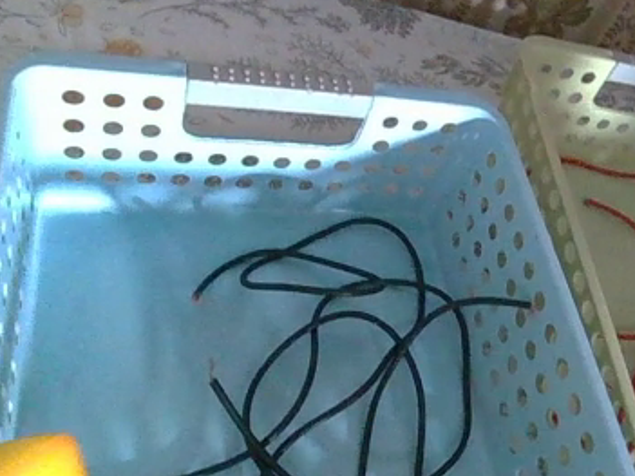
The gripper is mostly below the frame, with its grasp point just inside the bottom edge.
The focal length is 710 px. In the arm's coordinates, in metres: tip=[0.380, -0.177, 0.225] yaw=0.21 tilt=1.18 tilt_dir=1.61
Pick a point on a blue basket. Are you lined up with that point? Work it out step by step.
Blue basket: at (104, 133)
Going straight down, the gripper lands: below the picture
Gap right in the picture ≈ -0.081 m
Gap up in the picture ≈ 0.176 m
Picture right, in the arm's axes = (cos(yaw), sin(yaw)) = (cos(0.21), sin(0.21)) = (0.978, 0.208)
Picture up, in the arm's axes = (-sin(yaw), cos(yaw)) = (-0.208, 0.978)
Move = gap right × picture right + gap up × picture up = -0.081 × (0.978, 0.208) + 0.176 × (-0.208, 0.978) = (-0.116, 0.155) m
Goal = tip + move = (0.380, -0.177) + (-0.116, 0.155) = (0.264, -0.022) m
Length of the move = √((-0.116)² + 0.155²) = 0.194 m
Lined up (within 0.02 m)? 0.194 ≥ 0.02, so no
